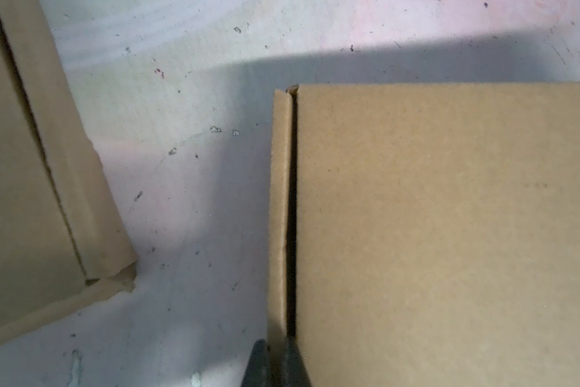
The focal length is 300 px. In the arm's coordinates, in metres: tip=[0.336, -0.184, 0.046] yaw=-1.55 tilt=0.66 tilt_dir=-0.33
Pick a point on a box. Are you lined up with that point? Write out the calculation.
Box: at (490, 223)
Going straight down, the gripper lands at: (245, 316)
Offset right in the picture: about 0.071 m
Offset up in the picture: about 0.037 m
Picture right, in the arm's axes = (cos(yaw), sin(yaw)) = (cos(-1.55), sin(-1.55)) = (0.021, -1.000)
Picture up, in the arm's axes = (-sin(yaw), cos(yaw)) = (1.000, 0.021)
Move = offset right * picture right + offset up * picture up = 0.071 * (0.021, -1.000) + 0.037 * (1.000, 0.021) = (0.038, -0.070) m
Target = tip + move = (0.336, -0.184) + (0.038, -0.070) = (0.374, -0.254) m
Distance to move = sqrt(0.038^2 + (-0.070)^2) = 0.080 m
Lined up (within 0.02 m)? 0.080 >= 0.02, so no
